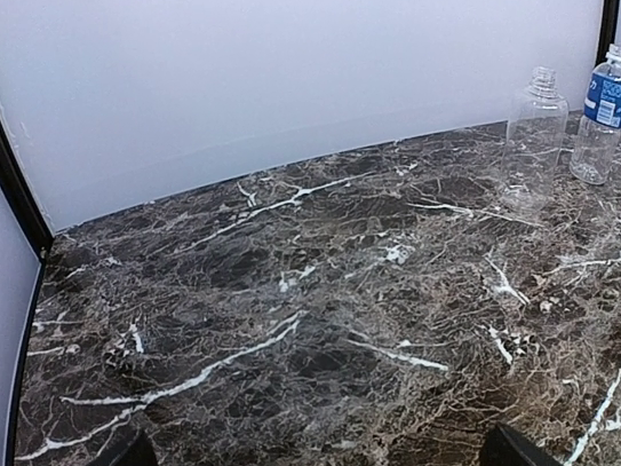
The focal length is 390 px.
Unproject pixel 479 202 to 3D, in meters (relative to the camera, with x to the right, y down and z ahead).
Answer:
(0.210, -0.039, 0.458)

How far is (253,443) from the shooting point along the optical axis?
24.6cm

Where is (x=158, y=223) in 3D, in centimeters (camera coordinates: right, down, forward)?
(-19.3, -1.2, 47.4)

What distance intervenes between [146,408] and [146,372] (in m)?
0.035

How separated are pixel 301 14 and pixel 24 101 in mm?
395

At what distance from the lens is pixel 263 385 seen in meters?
0.284

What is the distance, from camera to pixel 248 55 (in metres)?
0.494

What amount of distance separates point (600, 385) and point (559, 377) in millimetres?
40

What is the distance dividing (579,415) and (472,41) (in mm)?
600

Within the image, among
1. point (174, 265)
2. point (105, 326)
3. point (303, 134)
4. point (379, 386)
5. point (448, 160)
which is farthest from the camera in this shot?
point (303, 134)

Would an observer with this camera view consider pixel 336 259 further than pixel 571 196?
No

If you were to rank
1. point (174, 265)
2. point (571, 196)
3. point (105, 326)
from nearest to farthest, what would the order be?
1. point (105, 326)
2. point (174, 265)
3. point (571, 196)

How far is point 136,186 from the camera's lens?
53.8cm

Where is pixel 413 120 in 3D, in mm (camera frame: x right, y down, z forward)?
(176, -192, 640)

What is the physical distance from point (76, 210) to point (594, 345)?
66.3 cm

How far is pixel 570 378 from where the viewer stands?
0.831ft

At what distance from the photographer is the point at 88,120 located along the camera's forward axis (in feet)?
1.514

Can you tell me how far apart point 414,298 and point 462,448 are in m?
0.147

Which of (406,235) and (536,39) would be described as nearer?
(406,235)

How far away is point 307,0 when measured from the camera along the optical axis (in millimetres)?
475

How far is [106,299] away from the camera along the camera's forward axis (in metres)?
0.372

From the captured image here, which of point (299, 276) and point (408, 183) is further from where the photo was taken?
point (408, 183)

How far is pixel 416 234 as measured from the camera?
0.417 meters
